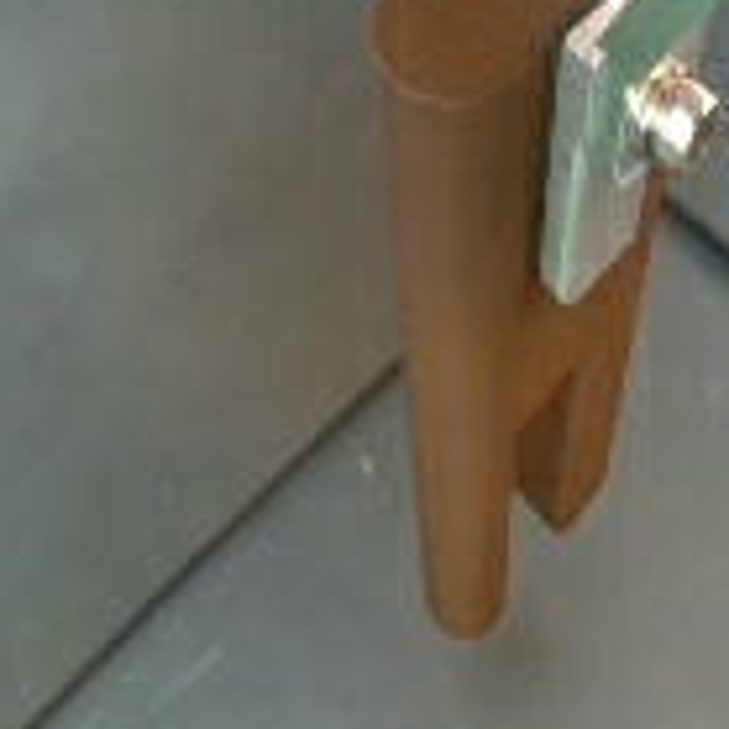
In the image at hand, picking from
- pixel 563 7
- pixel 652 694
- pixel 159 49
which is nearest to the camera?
pixel 563 7

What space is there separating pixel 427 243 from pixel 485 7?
0.103 feet

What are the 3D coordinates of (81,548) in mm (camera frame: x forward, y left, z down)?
(328, 107, 52)

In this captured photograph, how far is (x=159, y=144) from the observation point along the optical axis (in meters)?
0.33

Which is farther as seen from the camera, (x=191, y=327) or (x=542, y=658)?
(x=191, y=327)

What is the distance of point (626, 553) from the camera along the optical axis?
0.33 meters

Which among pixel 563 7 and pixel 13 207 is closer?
pixel 563 7

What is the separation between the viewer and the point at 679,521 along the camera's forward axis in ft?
1.09

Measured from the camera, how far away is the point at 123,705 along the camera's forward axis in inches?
12.97

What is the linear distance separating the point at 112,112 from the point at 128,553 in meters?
0.13

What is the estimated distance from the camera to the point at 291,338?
0.36 m

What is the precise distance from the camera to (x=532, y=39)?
12.2 centimetres

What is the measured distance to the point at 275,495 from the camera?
1.192 feet

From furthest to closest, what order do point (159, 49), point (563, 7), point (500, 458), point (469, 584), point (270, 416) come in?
point (270, 416) → point (159, 49) → point (469, 584) → point (500, 458) → point (563, 7)

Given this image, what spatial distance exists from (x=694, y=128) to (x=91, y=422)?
265 mm

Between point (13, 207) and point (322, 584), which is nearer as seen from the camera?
point (13, 207)

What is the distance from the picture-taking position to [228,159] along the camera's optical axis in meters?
0.34

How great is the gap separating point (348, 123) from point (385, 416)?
0.326 feet

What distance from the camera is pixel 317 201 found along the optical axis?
36.1cm

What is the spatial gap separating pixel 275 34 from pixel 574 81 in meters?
0.25

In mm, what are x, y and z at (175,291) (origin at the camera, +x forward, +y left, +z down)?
(338, 74, -22)

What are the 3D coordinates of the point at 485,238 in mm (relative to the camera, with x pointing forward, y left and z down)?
(140, -21, -16)

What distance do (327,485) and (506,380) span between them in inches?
7.79
